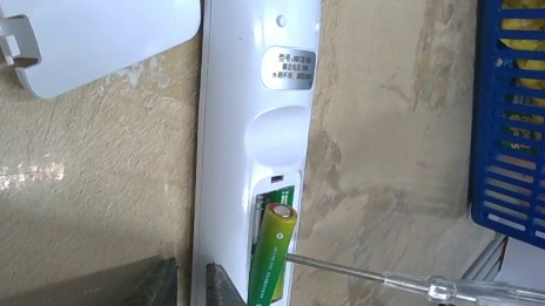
Vertical direction in the photo, the basket near (527, 144) to the green battery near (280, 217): down.
Compared with the green battery, the basket near (527, 144) sits to the right in the photo.
the depth move for the basket near (527, 144) to reach the green battery, relative to the camera, is closer
